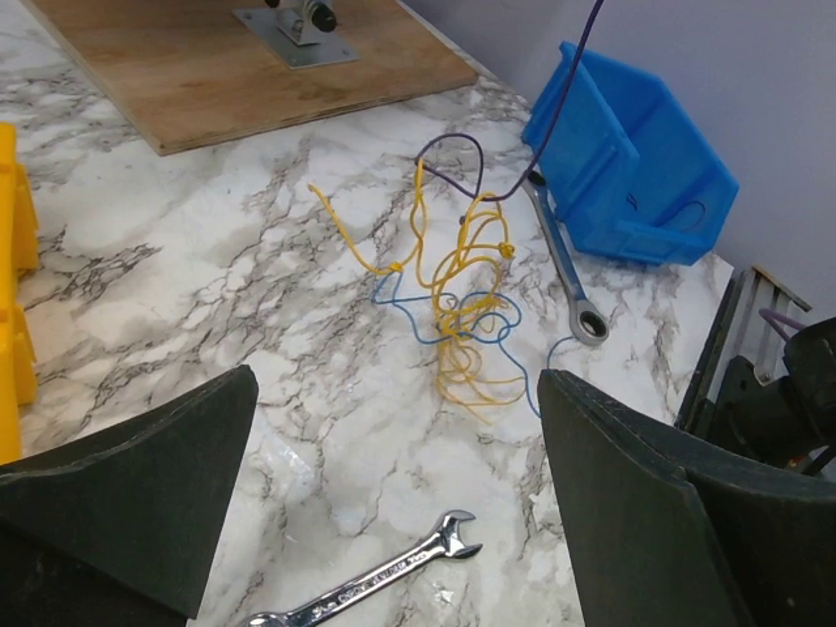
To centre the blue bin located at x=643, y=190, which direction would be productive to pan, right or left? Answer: Right.
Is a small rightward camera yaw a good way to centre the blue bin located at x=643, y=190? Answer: Yes.
